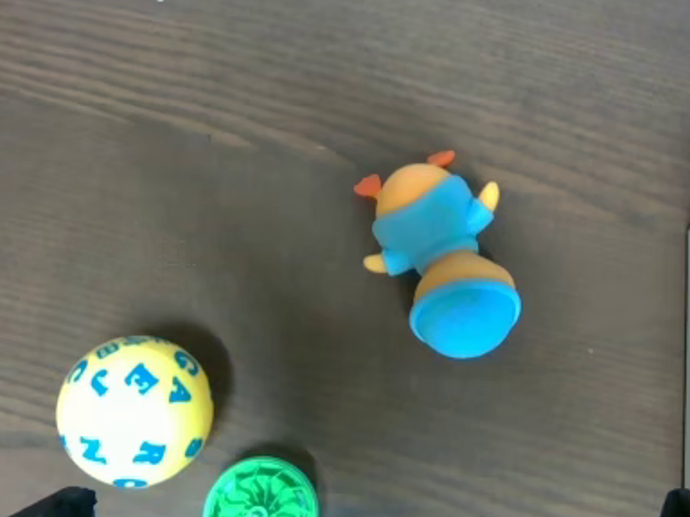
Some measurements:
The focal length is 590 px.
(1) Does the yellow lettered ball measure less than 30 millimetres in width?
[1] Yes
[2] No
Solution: 2
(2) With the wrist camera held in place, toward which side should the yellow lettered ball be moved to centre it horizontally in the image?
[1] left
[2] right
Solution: 2
